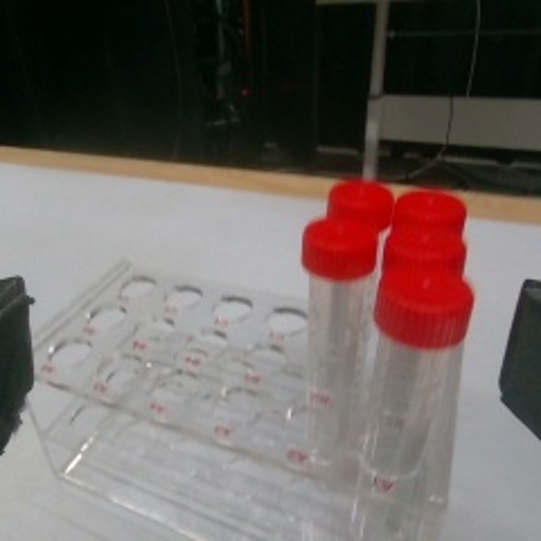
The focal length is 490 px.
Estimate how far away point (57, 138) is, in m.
1.684
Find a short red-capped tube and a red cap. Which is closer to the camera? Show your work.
Short red-capped tube: at (429, 208), depth ≈ 14.6 cm
Red cap: at (424, 300), depth ≈ 10.8 cm
Compare the depths: 10.8 < 14.6
Closer: red cap
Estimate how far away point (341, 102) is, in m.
2.075
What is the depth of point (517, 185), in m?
1.781
